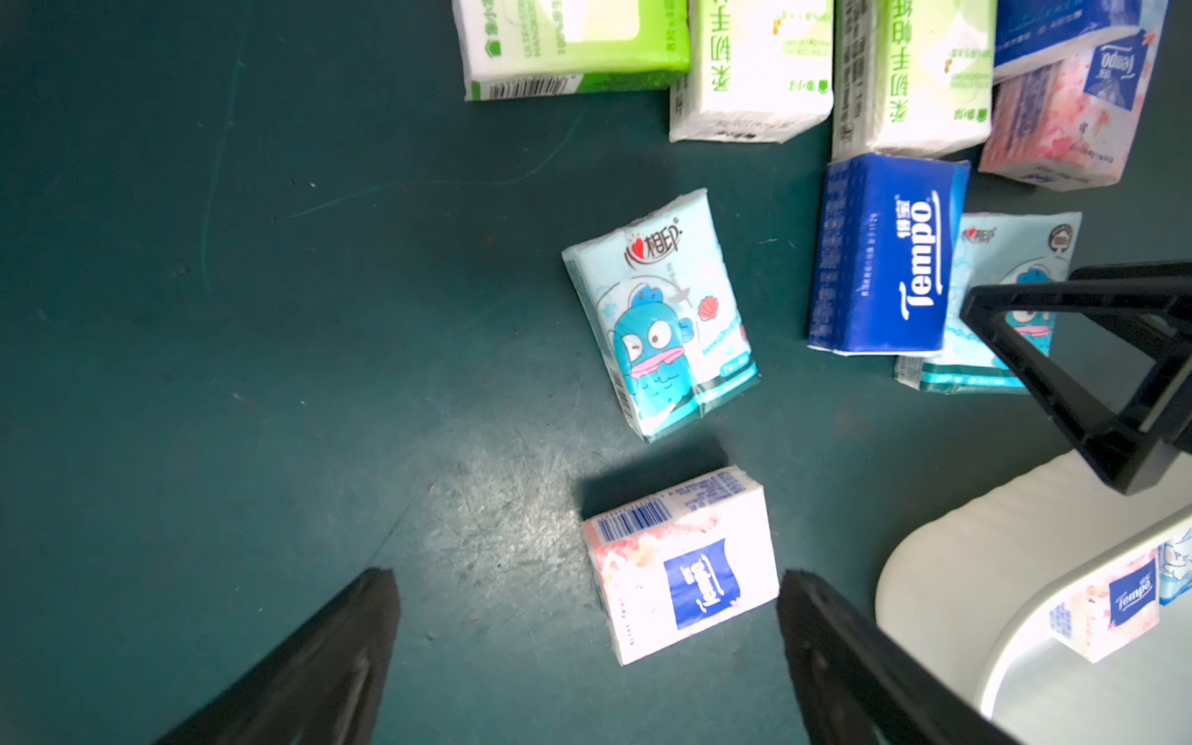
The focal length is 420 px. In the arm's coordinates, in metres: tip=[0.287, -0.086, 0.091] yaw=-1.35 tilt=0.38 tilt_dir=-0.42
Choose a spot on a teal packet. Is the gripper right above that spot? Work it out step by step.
Teal packet: at (1007, 249)
Where the gripper would land: (545, 458)
Gap right in the image ≈ 0.194 m
Gap up in the image ≈ 0.079 m
Image right, in the arm's axes = (cos(yaw), sin(yaw)) = (cos(-1.35), sin(-1.35)) = (0.219, -0.976)
Image up, in the arm's axes = (-sin(yaw), cos(yaw)) = (0.976, 0.219)
Move = gap right · image right + gap up · image up = 0.194 · (0.219, -0.976) + 0.079 · (0.976, 0.219) = (0.120, -0.172) m
New position = tip + move = (0.287, -0.086) + (0.120, -0.172) = (0.407, -0.258) m
Length of the move = √(0.120² + (-0.172)²) = 0.210 m
Lined up (within 0.02 m)? 0.210 ≥ 0.02, so no
